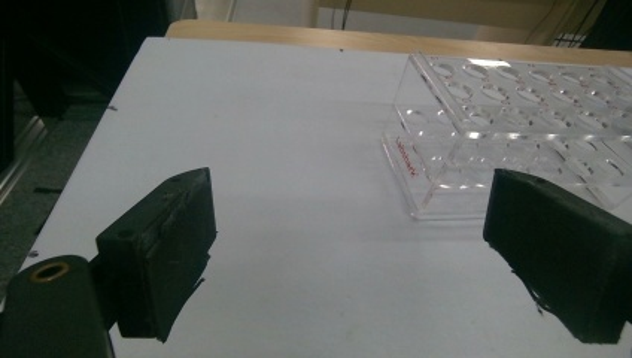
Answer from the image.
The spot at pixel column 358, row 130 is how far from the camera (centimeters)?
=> It's roughly 26.2 cm from the lens.
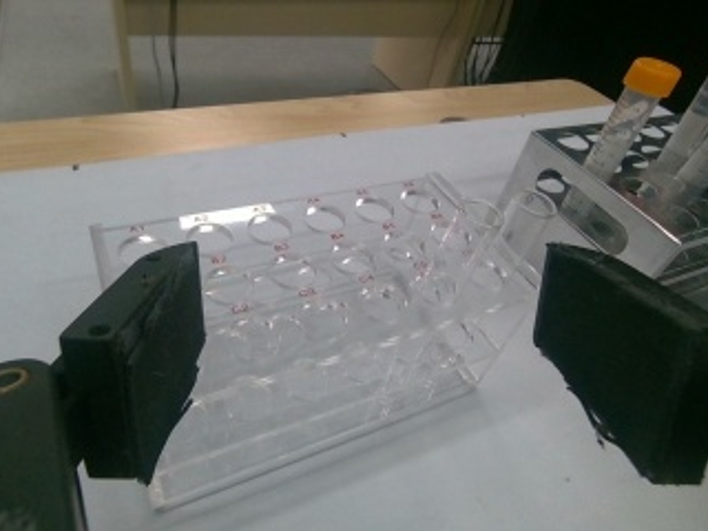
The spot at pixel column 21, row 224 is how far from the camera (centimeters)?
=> It's roughly 25.6 cm from the lens.
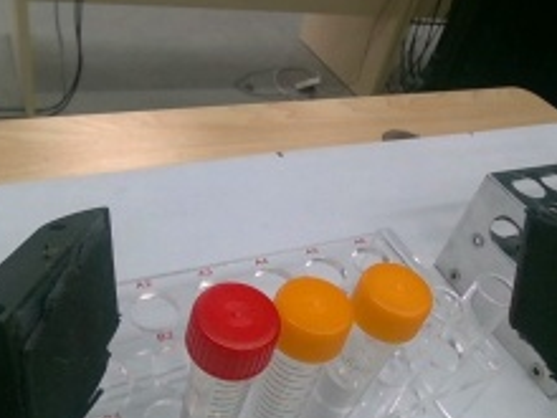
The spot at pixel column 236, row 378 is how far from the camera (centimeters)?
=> It's roughly 12.2 cm from the lens.
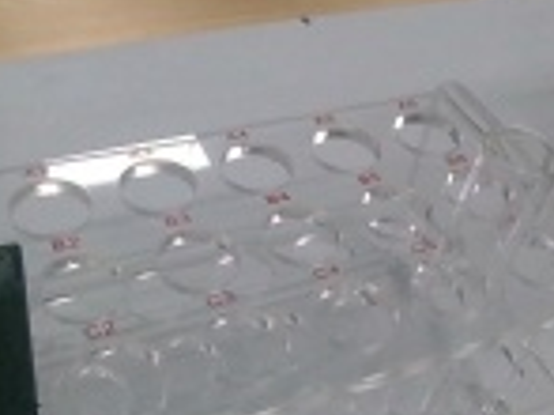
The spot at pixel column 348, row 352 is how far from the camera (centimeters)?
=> It's roughly 15.7 cm from the lens.
